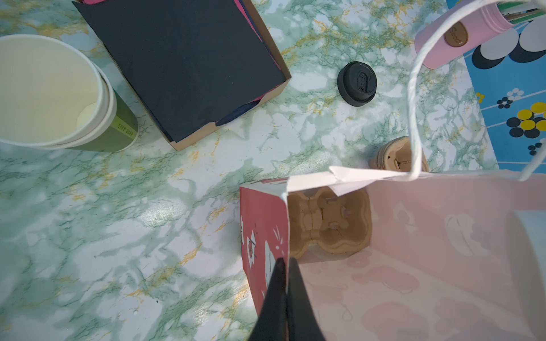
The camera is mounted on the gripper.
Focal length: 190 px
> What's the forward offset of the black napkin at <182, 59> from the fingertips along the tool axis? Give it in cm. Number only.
24
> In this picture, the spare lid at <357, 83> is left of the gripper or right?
right
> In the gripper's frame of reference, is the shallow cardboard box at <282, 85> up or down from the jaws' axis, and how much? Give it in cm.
5 up
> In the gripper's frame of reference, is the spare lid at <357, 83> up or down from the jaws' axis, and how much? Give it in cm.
4 up
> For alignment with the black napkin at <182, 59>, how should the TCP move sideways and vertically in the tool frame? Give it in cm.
14 left, 9 up
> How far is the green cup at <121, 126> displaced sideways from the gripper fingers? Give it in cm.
19 left
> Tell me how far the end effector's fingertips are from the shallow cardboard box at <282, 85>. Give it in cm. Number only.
29
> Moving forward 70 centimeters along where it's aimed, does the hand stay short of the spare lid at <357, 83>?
no
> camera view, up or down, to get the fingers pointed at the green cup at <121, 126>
up
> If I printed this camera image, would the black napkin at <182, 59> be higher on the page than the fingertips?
yes
